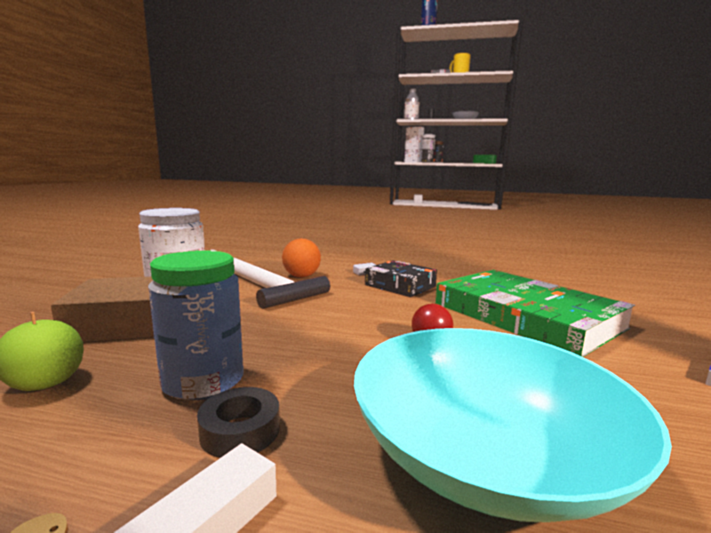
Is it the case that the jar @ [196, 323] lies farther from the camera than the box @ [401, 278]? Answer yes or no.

No.

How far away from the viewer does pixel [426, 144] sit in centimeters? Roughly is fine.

193 centimeters.

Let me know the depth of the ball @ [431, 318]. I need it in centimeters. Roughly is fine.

41 centimeters.

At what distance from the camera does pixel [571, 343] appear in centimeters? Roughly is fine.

42 centimeters.

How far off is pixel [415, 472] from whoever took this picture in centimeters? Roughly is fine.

20 centimeters.

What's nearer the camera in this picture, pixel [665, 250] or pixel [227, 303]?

Pixel [227, 303].

